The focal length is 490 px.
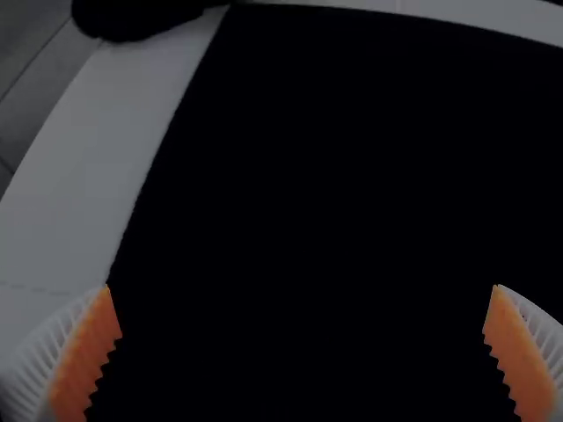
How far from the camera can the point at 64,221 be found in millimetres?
464

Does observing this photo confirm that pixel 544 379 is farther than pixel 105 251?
No

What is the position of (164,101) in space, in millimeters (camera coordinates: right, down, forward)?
(-185, -153, 588)

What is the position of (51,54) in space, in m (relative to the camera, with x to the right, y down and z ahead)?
(-1.387, -0.895, 2.130)

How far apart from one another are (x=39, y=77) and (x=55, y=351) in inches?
95.03

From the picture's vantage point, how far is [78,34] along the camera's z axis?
7.407ft

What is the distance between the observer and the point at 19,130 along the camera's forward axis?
1.722 metres

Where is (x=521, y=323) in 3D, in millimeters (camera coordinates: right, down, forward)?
(52, 25, 105)

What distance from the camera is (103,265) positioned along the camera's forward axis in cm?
43.2

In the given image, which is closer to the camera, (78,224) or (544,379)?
(544,379)

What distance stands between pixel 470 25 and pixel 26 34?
8.999 ft

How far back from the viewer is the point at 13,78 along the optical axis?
200.9 cm

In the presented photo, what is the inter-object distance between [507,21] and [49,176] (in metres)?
0.822

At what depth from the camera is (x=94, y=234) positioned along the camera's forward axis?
0.455 m

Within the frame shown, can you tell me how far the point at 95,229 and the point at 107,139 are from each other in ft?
0.464

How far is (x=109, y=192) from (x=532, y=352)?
1.576ft

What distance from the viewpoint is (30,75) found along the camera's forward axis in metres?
2.017

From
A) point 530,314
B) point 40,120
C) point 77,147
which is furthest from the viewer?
point 40,120

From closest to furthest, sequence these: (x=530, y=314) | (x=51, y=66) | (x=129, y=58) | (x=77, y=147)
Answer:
(x=530, y=314) < (x=77, y=147) < (x=129, y=58) < (x=51, y=66)

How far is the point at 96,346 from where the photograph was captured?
10.9 cm

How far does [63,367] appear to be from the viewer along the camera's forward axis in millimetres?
91

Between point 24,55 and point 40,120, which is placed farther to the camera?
point 24,55

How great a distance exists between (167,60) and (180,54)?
23 mm
